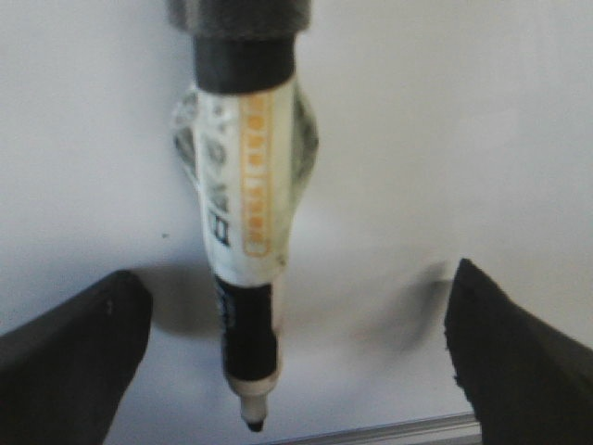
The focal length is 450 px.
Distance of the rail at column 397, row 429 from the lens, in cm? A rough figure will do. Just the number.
17
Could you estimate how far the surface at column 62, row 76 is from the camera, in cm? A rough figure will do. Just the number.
9
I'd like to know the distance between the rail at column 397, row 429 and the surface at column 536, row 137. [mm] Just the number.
120
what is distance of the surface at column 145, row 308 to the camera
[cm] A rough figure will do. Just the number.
11
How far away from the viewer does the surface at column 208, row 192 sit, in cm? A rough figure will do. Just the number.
9
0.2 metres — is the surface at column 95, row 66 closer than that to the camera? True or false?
True.
